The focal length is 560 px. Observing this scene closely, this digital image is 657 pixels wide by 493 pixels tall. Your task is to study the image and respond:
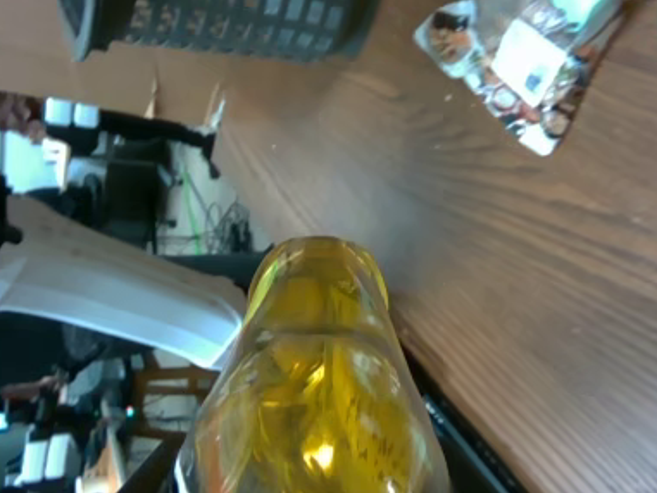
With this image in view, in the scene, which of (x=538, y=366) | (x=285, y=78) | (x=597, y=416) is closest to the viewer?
(x=597, y=416)

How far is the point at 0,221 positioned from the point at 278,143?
18.75 inches

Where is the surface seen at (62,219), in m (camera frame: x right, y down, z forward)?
(-0.175, -0.018, 0.369)

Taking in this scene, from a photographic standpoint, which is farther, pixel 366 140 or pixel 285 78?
pixel 285 78

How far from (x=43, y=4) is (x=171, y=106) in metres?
0.226

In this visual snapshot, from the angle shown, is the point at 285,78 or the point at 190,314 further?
the point at 285,78

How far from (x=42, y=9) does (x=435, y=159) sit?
613 mm

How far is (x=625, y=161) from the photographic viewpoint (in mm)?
353

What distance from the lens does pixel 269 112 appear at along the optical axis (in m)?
0.796

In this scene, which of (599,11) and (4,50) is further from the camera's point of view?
(4,50)

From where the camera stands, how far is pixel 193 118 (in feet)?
3.127

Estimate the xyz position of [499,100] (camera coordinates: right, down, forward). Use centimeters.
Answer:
(12.6, -10.7, 41.4)

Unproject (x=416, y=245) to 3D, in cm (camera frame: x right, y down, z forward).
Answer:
(8.1, -0.1, 51.6)

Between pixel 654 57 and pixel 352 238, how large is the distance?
33.3 cm

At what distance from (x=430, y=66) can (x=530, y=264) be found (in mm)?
214

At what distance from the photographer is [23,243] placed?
34.1cm

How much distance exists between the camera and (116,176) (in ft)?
11.646

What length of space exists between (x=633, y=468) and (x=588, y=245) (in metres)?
0.140

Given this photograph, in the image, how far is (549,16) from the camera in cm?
36.5

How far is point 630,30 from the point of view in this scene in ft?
1.164

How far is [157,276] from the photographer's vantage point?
0.415m

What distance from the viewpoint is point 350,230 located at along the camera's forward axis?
0.609 m

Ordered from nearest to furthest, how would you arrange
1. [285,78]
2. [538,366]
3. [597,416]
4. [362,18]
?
[597,416], [538,366], [362,18], [285,78]
